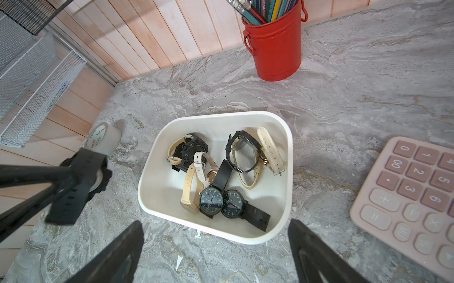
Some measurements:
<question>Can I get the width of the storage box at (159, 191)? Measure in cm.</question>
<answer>16.9 cm.</answer>
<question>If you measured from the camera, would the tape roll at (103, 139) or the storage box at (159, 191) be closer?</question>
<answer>The storage box.</answer>
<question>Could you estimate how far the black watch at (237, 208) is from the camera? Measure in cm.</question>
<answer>24.4 cm.</answer>
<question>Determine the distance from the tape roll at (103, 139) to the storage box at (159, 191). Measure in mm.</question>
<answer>292 mm.</answer>
